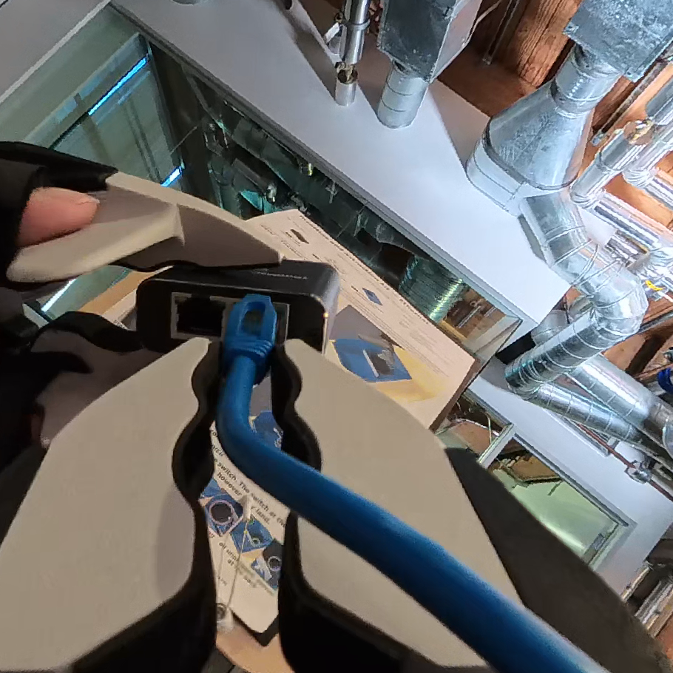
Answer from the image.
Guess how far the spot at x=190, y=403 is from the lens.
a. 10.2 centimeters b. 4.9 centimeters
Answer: a
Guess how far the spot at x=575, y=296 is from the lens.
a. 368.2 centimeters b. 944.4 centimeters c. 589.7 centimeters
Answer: a
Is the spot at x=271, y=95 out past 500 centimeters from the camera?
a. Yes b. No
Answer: b
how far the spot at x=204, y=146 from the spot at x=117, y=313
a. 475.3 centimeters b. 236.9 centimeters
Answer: a
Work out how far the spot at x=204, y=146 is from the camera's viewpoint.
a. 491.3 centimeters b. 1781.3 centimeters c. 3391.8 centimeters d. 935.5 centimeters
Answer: a
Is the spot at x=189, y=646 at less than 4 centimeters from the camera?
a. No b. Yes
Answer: a
